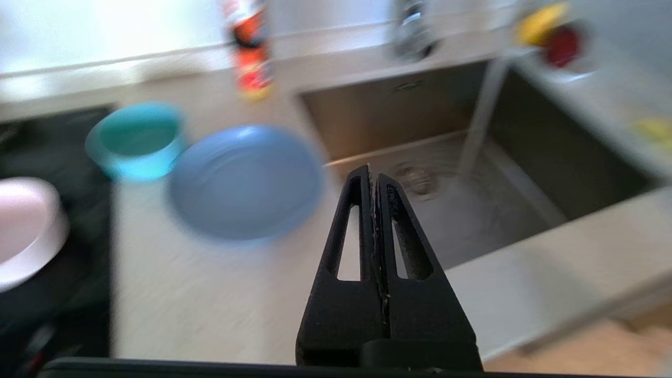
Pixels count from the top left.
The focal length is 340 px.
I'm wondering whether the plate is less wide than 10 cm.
Nope.

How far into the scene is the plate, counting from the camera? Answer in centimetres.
49.9

